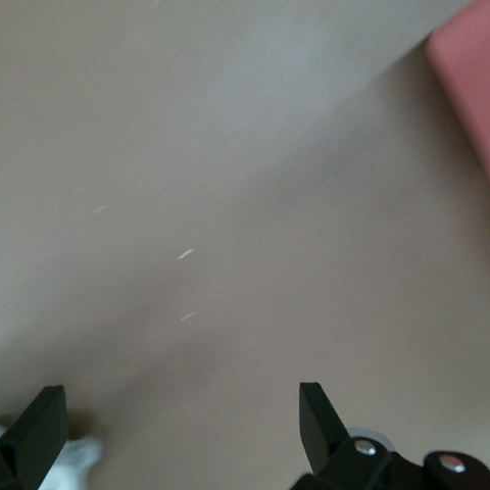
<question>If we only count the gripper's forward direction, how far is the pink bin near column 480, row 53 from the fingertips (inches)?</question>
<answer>6.1</answer>
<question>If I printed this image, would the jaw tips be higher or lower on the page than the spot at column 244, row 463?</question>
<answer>higher</answer>
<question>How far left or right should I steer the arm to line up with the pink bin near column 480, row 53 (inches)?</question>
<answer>right by 8.6</answer>
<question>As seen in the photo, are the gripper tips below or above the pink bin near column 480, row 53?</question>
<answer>below</answer>
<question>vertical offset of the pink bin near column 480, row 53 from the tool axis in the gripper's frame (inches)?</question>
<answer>up by 7.5</answer>
